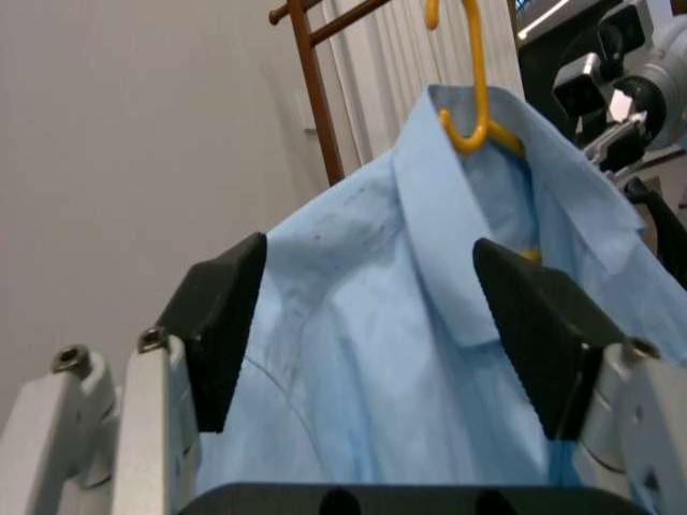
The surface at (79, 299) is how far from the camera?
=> 500mm
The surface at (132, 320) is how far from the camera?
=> 558mm
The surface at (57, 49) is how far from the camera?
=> 521mm
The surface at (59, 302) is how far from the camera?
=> 478mm
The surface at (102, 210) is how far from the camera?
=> 540mm
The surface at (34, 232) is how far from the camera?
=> 463mm
